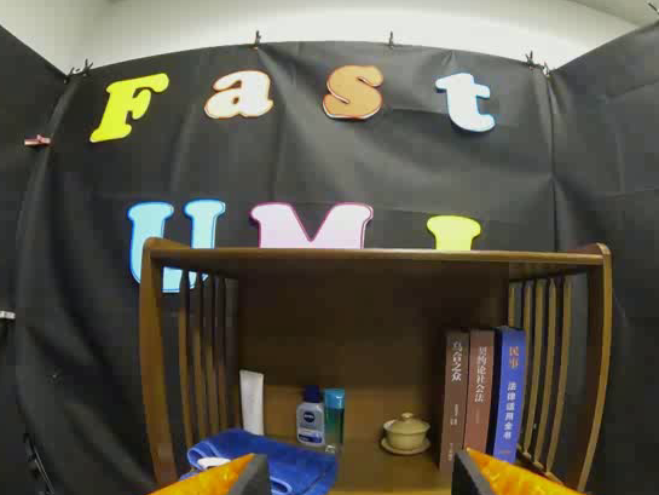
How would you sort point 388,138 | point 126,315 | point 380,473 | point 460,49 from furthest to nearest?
point 460,49, point 388,138, point 126,315, point 380,473

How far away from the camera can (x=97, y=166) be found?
3.938ft

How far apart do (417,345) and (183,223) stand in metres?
0.81

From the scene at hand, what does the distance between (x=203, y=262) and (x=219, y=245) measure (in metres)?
0.69

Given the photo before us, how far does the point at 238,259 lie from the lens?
0.46 meters

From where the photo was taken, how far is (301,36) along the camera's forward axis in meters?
1.36

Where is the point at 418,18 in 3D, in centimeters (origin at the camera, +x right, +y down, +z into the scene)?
(34.5, -113.8, 139.5)

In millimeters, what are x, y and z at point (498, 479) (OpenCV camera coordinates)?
(56, 87, 101)

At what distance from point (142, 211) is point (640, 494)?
1746 mm

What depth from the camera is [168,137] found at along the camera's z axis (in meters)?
1.22

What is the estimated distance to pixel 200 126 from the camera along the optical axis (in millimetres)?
1232

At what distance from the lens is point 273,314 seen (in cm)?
76.4

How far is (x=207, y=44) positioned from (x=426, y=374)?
155.0cm

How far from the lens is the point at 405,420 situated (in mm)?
634

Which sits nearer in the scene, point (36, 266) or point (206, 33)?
point (36, 266)

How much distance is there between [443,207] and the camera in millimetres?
1163

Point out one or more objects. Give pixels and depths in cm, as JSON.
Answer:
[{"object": "blue cloth", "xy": [281, 472], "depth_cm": 44.3}, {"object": "small lidded cup", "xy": [408, 433], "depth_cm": 60.0}, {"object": "brown wooden cabinet", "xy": [373, 351], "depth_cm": 73.0}]

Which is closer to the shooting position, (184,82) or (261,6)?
(184,82)
